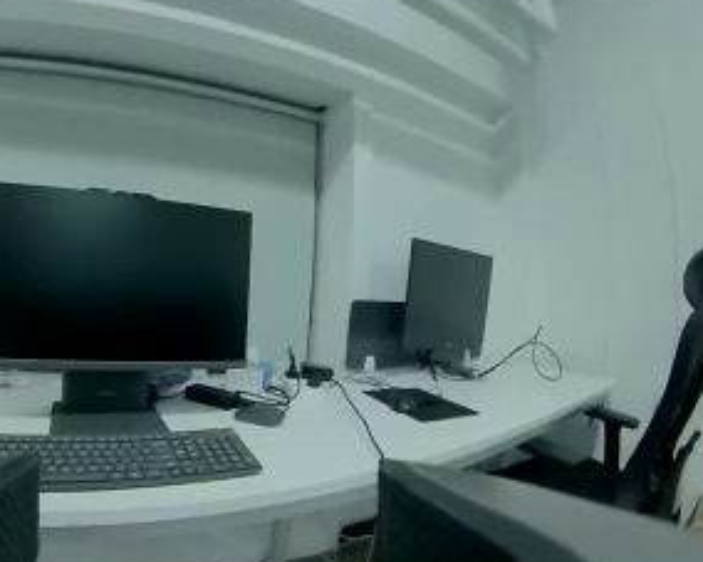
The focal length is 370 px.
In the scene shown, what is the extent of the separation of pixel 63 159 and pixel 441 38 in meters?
1.712

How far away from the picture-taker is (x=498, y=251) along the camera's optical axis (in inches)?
82.56

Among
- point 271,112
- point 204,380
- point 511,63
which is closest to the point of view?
point 204,380

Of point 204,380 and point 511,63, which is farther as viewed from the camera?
point 511,63

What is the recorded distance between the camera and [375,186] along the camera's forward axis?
152.2cm

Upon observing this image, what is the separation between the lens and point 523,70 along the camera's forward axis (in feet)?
5.372

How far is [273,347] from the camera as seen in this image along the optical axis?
145.5cm

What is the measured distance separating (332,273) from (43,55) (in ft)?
4.356

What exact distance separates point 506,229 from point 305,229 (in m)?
1.143

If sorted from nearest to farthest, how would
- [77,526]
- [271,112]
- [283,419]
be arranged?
1. [77,526]
2. [283,419]
3. [271,112]

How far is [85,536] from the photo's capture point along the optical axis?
0.323 metres

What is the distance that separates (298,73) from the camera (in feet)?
4.209

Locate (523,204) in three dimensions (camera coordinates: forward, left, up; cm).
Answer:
(201.7, -90.5, 38.4)

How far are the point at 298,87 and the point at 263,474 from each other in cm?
134.9

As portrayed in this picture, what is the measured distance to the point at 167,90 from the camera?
1.165 meters

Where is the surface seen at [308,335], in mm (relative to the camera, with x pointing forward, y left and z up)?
(1553, 171, -225)

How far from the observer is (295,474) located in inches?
21.88

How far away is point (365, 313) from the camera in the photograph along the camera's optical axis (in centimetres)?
136.3

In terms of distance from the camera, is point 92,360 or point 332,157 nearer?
point 92,360

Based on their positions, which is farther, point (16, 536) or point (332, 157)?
point (332, 157)

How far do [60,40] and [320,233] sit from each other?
1.192 m

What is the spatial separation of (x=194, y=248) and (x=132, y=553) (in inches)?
39.63

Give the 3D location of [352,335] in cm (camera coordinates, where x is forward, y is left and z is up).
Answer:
(134.0, -0.8, -18.8)
